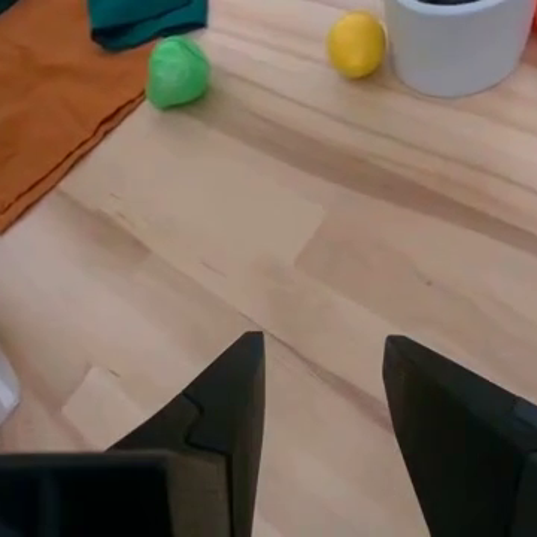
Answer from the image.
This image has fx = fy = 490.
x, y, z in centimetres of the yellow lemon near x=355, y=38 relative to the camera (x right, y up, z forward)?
(6.1, 16.7, 34.2)
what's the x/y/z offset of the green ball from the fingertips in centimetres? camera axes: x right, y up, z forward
(-8.2, 18.1, 27.5)
